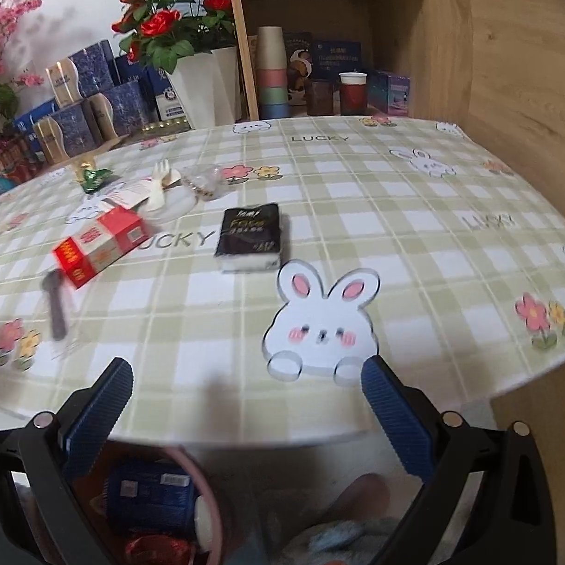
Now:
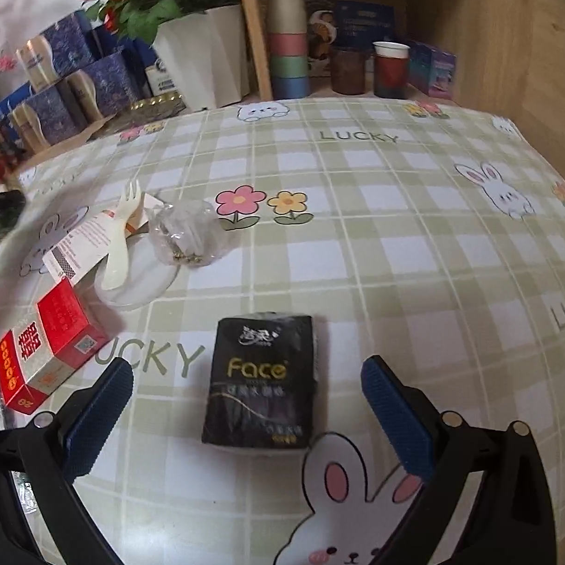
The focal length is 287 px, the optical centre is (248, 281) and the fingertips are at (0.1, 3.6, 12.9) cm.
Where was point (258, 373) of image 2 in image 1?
[248, 224]
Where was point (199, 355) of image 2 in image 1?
[211, 235]
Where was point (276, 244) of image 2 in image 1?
[258, 188]
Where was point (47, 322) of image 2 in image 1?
[107, 223]
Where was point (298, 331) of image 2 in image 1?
[270, 209]
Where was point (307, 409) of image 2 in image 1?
[277, 237]
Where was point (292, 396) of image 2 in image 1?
[267, 230]
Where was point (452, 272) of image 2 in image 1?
[374, 196]
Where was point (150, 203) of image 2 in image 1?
[175, 173]
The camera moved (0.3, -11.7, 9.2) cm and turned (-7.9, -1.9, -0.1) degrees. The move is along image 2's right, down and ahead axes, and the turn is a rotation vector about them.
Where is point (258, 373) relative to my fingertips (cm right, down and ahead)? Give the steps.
Match in image 1: (248, 224)
Lens distortion: small
Without the rotation = (248, 224) rotated by (7.9, 1.9, 0.1) degrees = (258, 181)
Parallax in y = 181 - 373 = -192 px
Pixels from centre = 181 - 281 = -100 px
Depth = (focal length * move down - pixels from centre * move ahead) / parallax = (287 * (-11.7) - (-100) * 9.2) / (-192) = (-3357.9 - (-920)) / (-192) = -2437.9 / (-192) = 12.7 cm
Right of the camera ~ 0.5 cm
Down from the camera ~ 4.3 cm
Offset = (right, down, depth) - fingertips = (0.5, 4.3, 12.7) - (0.1, 3.6, 12.9) = (0.4, 0.7, -0.2) cm
Would the fingertips close on that exact spot? yes
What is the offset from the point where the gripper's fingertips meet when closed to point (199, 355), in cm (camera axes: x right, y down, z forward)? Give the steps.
Match in image 1: (211, 235)
Lens distortion: small
Without the rotation = (211, 235) rotated by (7.9, 1.9, 0.1) degrees = (220, 193)
Parallax in y = 193 - 355 = -162 px
Pixels from centre = 193 - 281 = -88 px
Depth = (focal length * move down - pixels from centre * move ahead) / parallax = (287 * (-11.7) - (-88) * 9.2) / (-162) = (-3357.9 - (-809.6)) / (-162) = -2548.3 / (-162) = 15.7 cm
Right of the camera ~ -2.8 cm
Down from the camera ~ 4.2 cm
Offset = (right, down, depth) - fingertips = (-2.8, 4.2, 15.7) - (0.1, 3.6, 12.9) = (-2.9, 0.6, 2.8) cm
Would the fingertips close on that exact spot? no
